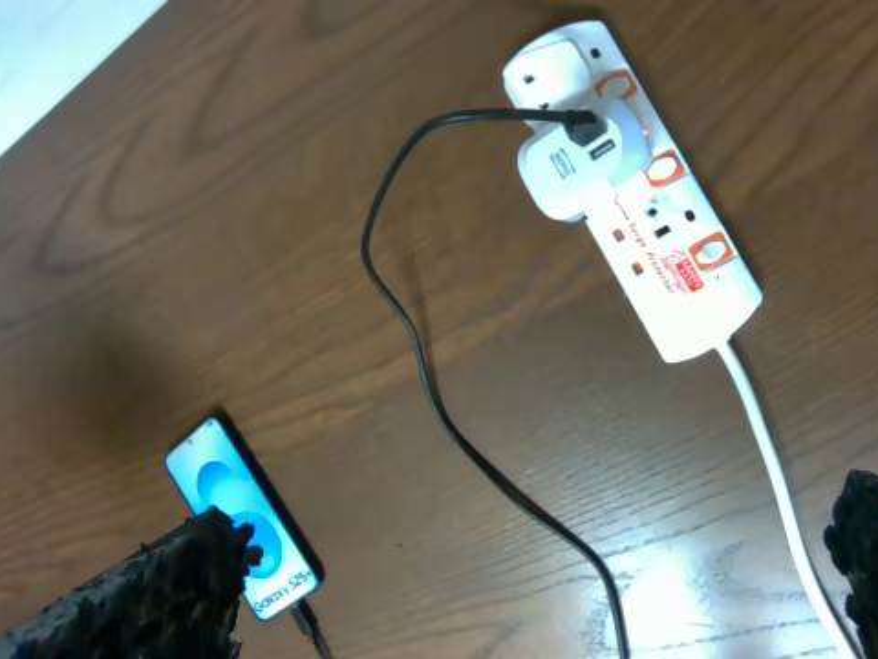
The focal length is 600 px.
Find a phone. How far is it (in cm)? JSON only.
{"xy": [213, 465], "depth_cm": 46.8}
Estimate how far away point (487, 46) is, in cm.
38.3
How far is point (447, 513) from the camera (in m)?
0.42
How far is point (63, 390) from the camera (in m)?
0.52
